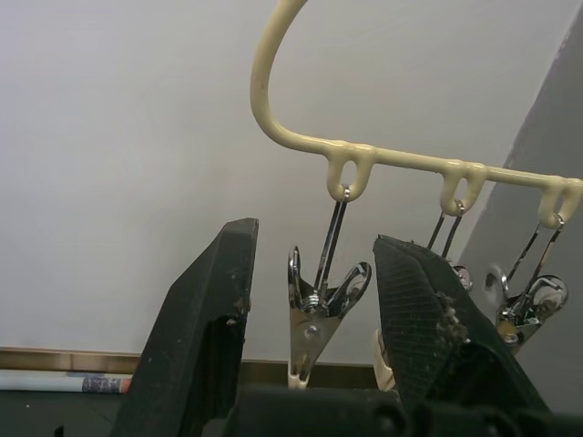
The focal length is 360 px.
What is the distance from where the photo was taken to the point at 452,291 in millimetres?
73

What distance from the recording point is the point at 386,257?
0.10m

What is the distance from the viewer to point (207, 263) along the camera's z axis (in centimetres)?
7.8

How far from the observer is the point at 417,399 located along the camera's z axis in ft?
0.23

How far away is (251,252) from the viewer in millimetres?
80

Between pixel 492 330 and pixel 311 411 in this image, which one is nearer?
pixel 311 411

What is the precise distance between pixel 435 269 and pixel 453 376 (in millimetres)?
23

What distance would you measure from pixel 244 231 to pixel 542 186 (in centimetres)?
17.0

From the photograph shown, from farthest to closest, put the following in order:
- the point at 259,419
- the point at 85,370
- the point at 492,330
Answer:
the point at 85,370, the point at 492,330, the point at 259,419

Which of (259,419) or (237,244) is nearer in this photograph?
(259,419)

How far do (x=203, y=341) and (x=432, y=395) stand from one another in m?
0.04

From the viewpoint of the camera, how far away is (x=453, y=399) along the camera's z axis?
66 millimetres

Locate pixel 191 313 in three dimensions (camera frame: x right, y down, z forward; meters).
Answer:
(-0.018, 0.017, 0.066)

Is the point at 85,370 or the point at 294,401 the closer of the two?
the point at 294,401

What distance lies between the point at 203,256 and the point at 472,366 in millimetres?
58

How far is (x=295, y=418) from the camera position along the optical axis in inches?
1.72

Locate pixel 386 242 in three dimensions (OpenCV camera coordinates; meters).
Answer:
(0.027, 0.007, 0.102)

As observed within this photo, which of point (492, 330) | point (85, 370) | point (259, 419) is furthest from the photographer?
point (85, 370)

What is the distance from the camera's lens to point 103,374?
3.037 feet

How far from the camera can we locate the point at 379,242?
0.11m

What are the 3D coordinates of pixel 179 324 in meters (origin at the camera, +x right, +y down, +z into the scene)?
(-0.020, 0.019, 0.064)

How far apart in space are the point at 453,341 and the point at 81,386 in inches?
43.15
